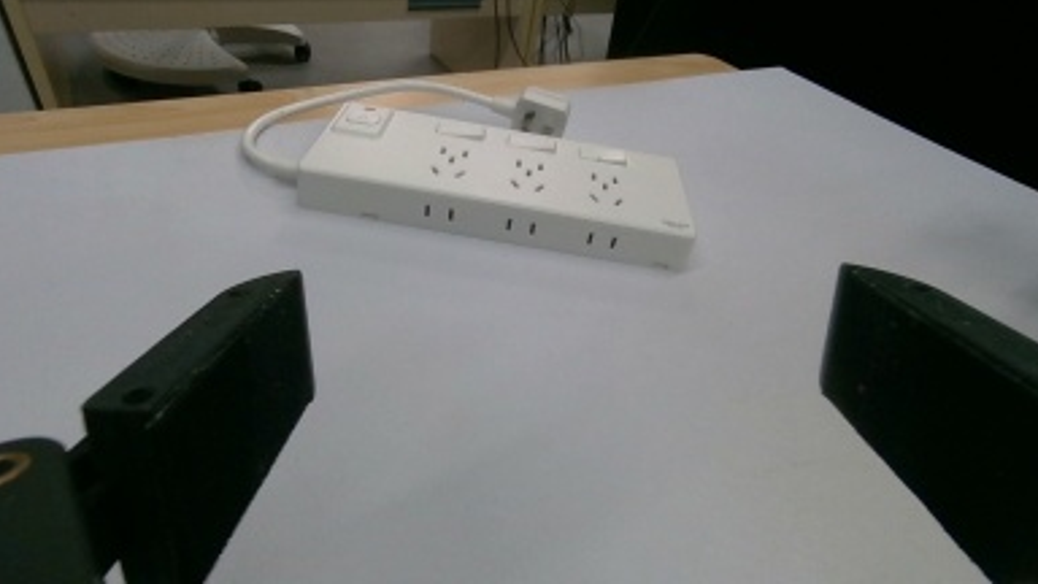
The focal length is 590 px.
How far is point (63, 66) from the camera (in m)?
1.62
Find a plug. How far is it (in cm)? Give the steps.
Pixel: (539, 117)
Edge pixels: (514, 105), (566, 118)
Size in the image = √((566 - 514)² + (118 - 105)²) = 54 px
Real size ≈ 3.6 cm
Depth = focal length · real size / size in the image = 590 · 3.6 / 54 = 39.3 cm
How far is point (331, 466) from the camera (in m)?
0.21
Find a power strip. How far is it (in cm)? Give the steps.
Pixel: (406, 168)
Edge pixels: (309, 151), (690, 217)
Size in the image = √((690 - 309)² + (217 - 151)²) = 387 px
Real size ≈ 21.1 cm
Depth = focal length · real size / size in the image = 590 · 21.1 / 387 = 32.2 cm
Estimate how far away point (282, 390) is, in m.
0.09
